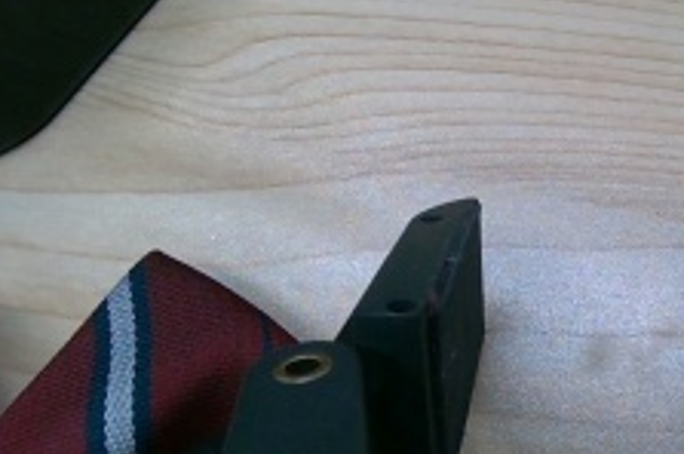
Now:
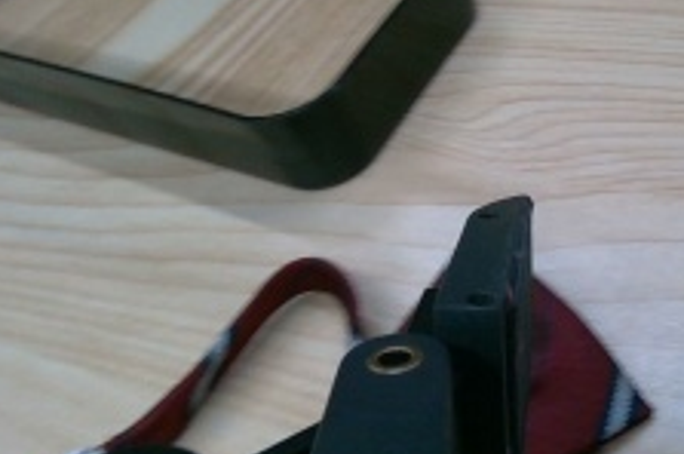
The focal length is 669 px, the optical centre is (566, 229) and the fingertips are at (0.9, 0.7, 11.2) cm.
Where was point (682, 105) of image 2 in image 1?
[501, 49]
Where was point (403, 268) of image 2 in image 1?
[73, 292]
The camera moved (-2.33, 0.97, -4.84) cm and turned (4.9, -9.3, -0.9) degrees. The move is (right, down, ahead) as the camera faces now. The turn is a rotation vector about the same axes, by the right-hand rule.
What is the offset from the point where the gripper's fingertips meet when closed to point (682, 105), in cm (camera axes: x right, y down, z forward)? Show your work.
Same point in image 1: (501, 49)
Lens distortion: small
Corrected for the turn = (501, 49) rotated by (-4.9, 9.3, 0.9) degrees = (612, 109)
Disparity in x = 612 - 682 = -70 px
Pixels from centre = 612 - 566 = 46 px
Depth = (focal length · move right - pixels from centre · move ahead) / disparity = (669 · (-2.33) - 46 · (-4.84)) / (-70) = (-1558.77 - (-222.64)) / (-70) = -1336.13 / (-70) = 19.1 cm
Right of the camera = (x - centre x) · depth / focal length = (682 - 566) · 19.1 / 669 = 3.3 cm
Down from the camera = (y - centre y) · depth / focal length = (105 - 229) · 19.1 / 669 = -3.5 cm
Offset = (right, down, depth) - fingertips = (3.3, -3.5, 19.1) - (0.9, 0.7, 11.2) = (2.4, -4.2, 7.9) cm
Would closing now pinch that exact spot? no
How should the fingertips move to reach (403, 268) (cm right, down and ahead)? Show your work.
Same point in image 1: (73, 292)
Lens distortion: small
Corrected for the turn = (73, 292) rotated by (-4.9, 9.3, 0.9) degrees = (219, 335)
Disparity in x = 219 - 403 = -184 px
Pixels from centre = 219 - 566 = -347 px
Depth = (focal length · move right - pixels from centre · move ahead) / disparity = (669 · (-2.33) - (-347) · (-4.84)) / (-184) = (-1558.77 - 1679.48) / (-184) = -3238.25 / (-184) = 17.6 cm
Right of the camera = (x - centre x) · depth / focal length = (403 - 566) · 17.6 / 669 = -4.3 cm
Down from the camera = (y - centre y) · depth / focal length = (268 - 229) · 17.6 / 669 = 1.0 cm
Offset = (right, down, depth) - fingertips = (-4.3, 1.0, 17.6) - (0.9, 0.7, 11.2) = (-5.2, 0.3, 6.4) cm
Would closing now pinch that exact spot? no
